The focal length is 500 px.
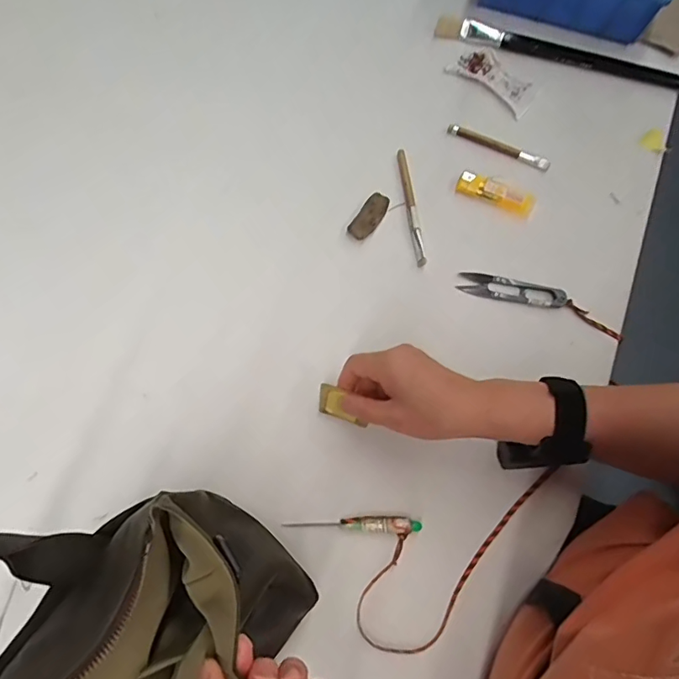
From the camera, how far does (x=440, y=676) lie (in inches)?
15.91

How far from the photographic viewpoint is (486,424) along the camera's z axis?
14.65 inches

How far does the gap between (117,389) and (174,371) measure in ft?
0.18

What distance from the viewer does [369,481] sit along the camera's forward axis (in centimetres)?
44.8

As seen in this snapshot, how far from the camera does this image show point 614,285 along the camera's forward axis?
60.7cm

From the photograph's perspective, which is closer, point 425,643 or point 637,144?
point 425,643

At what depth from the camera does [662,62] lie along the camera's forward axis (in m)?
0.55

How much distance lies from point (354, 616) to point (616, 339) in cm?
34.5

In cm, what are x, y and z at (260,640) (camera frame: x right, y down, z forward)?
(-5.5, 20.7, 34.6)

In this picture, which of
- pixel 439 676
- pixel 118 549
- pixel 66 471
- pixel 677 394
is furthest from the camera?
pixel 66 471

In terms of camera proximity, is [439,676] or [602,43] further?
[602,43]

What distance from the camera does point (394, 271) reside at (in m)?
0.50

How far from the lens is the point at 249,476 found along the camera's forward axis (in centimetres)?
45.9

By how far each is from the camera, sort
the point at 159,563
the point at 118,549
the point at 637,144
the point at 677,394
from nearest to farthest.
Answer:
the point at 118,549
the point at 159,563
the point at 677,394
the point at 637,144

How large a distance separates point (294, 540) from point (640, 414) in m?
0.29

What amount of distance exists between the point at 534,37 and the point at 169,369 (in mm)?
528

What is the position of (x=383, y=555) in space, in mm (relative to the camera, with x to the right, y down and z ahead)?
(37, 183, 426)

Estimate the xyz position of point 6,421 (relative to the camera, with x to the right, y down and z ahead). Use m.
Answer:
(-0.302, 0.074, 0.455)

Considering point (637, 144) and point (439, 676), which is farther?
point (637, 144)

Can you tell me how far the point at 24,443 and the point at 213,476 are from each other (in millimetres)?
169

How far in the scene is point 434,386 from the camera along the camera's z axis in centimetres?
38.1

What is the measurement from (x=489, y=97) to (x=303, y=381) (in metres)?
0.37

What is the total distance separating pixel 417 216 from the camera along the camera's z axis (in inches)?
19.55
